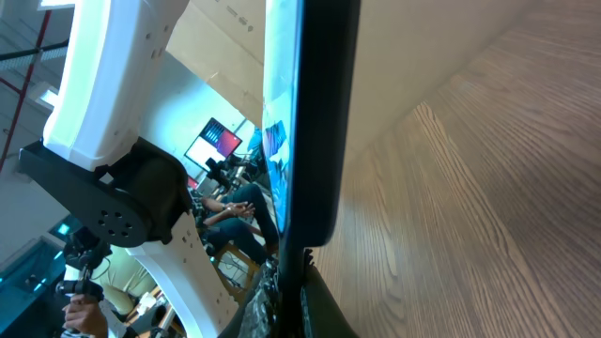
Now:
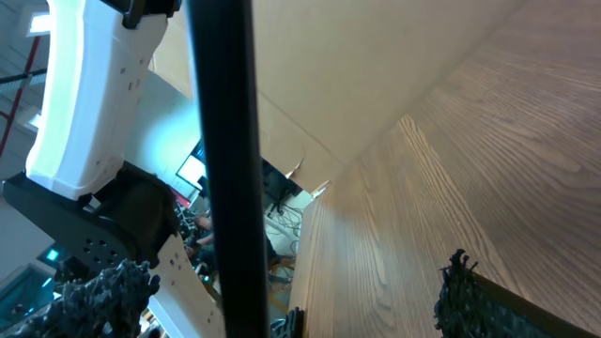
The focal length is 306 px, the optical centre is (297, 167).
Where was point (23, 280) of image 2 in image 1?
[36, 251]
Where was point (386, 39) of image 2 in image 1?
[407, 22]
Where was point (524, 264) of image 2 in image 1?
[548, 263]
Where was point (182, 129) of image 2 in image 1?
[192, 109]
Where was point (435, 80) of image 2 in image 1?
[456, 66]
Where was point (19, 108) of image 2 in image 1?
[30, 83]
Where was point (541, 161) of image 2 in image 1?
[571, 156]
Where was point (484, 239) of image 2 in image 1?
[504, 235]
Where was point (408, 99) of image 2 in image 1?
[426, 86]
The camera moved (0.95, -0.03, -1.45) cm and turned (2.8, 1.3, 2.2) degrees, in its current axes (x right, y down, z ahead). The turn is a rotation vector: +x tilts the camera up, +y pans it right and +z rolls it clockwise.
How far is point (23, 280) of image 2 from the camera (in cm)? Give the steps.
Match in image 1: (36, 251)
Lens distortion: small
With the camera's turn undone = (36, 251) rotated by (-2.8, -1.3, -2.2) degrees = (23, 280)
Disparity in x = 23 - 23 = 0 px, too small to triangulate
Depth ~ 422.6 cm
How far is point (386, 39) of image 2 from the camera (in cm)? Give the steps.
Match in image 1: (407, 22)
Lens distortion: small
With the camera's turn undone = (407, 22) rotated by (-2.8, -1.3, -2.2) degrees = (392, 37)
Disparity in x = 392 - 386 = 6 px, too small to triangulate
Depth ~ 73.0 cm
